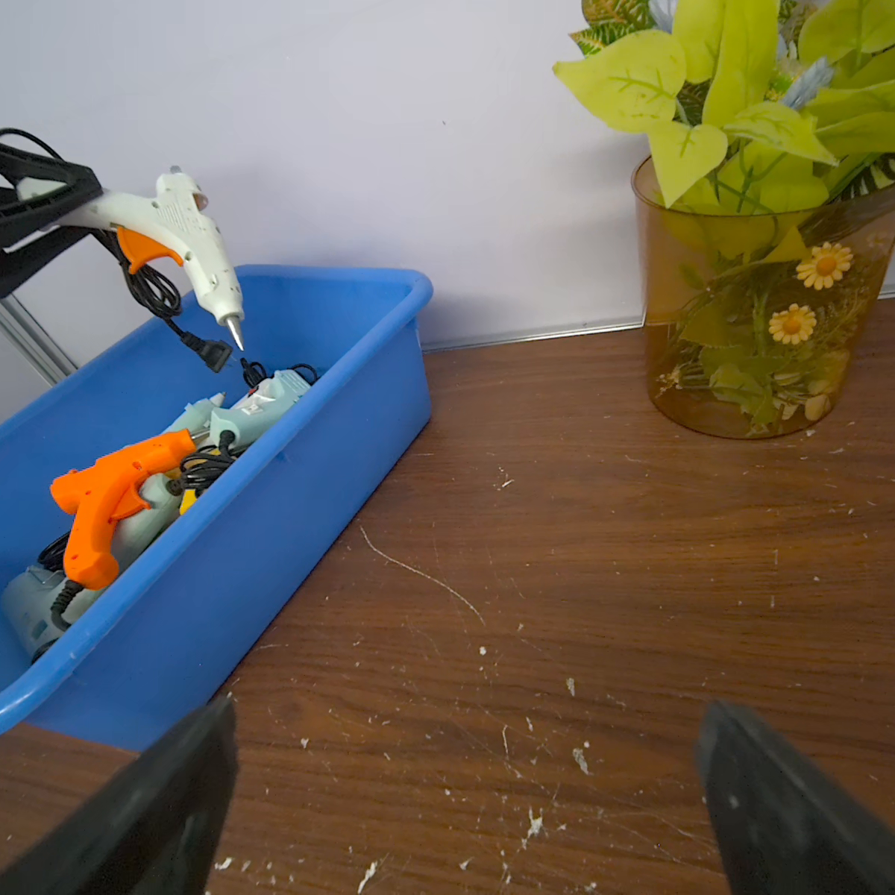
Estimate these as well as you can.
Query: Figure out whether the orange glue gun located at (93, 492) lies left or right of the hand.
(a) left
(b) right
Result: a
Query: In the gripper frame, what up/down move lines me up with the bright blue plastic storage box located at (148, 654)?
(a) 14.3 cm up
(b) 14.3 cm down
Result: b
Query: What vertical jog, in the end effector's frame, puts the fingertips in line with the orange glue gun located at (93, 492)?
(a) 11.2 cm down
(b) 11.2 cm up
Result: a
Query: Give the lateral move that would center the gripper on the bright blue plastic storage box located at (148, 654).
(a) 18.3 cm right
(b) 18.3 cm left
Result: b
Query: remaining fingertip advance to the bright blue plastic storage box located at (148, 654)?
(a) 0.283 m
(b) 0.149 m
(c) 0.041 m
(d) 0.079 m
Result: b
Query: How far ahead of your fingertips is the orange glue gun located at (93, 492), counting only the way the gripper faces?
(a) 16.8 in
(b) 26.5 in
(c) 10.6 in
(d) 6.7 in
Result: c
